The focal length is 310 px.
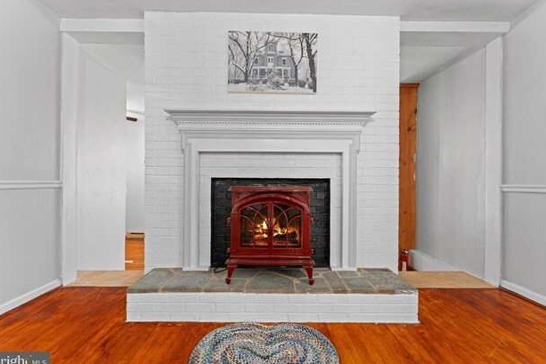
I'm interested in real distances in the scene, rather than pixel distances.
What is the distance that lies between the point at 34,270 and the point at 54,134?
116 centimetres

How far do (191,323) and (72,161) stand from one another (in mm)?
1900

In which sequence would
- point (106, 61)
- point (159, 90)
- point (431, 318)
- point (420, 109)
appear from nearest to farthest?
point (431, 318), point (159, 90), point (106, 61), point (420, 109)

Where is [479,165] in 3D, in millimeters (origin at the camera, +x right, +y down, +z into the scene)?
(2055, -159, 3098)

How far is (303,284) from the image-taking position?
2.28 m

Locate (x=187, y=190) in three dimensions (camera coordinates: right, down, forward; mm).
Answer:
(-736, 77, 2689)

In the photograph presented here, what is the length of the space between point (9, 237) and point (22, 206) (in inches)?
9.8

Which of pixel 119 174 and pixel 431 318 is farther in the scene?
pixel 119 174

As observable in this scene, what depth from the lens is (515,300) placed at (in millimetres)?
2544

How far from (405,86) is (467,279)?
2.57m

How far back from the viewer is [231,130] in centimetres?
268

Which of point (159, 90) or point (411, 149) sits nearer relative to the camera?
point (159, 90)

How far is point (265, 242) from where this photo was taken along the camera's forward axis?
7.72 ft

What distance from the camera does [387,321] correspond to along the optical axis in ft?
7.08

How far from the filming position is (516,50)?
275 cm

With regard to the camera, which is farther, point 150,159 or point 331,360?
point 150,159

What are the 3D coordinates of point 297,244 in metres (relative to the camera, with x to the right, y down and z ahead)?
(0.18, 0.47, 2.37)

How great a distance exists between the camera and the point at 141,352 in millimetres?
1752

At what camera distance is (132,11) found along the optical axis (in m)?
2.71

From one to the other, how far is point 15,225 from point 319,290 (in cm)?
229

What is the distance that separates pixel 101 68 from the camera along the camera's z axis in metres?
3.56

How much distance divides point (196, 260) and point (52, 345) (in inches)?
43.0

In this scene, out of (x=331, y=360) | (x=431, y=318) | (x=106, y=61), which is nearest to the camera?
(x=331, y=360)
